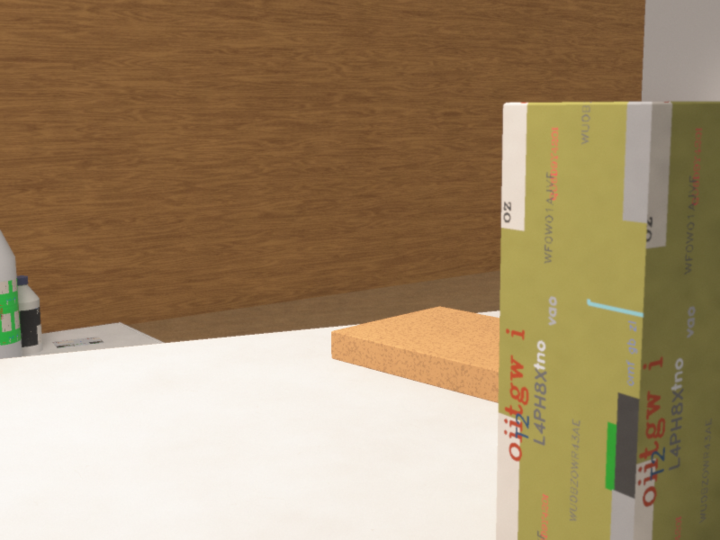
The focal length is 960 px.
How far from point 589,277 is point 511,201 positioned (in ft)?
0.153

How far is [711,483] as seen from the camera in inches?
14.03

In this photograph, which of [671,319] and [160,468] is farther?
[160,468]

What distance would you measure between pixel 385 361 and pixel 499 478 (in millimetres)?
265

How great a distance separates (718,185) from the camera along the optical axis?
1.097 feet

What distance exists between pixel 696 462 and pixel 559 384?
56mm

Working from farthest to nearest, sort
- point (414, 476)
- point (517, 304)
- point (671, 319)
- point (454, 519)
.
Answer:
point (414, 476)
point (454, 519)
point (517, 304)
point (671, 319)

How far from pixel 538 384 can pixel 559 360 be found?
0.051 ft

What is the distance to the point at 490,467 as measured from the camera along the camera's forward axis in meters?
0.482

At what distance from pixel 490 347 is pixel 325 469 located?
0.192m

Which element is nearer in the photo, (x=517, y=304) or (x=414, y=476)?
(x=517, y=304)

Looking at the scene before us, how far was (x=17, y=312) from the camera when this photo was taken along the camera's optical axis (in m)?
1.665

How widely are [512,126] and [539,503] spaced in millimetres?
146

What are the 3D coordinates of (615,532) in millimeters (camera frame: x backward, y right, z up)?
(-341, 91, -93)

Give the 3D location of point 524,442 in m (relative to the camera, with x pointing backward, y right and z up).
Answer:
(-0.375, 0.064, -0.067)

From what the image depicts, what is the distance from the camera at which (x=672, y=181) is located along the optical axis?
12.59 inches

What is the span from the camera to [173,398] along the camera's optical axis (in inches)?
23.65

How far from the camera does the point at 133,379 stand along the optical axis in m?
0.643

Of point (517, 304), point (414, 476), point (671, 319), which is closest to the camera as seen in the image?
point (671, 319)

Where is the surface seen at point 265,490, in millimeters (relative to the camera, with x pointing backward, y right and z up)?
(-455, -45, -105)

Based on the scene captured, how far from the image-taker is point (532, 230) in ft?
1.179

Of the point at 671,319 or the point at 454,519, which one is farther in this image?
the point at 454,519

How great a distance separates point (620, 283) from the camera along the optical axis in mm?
327
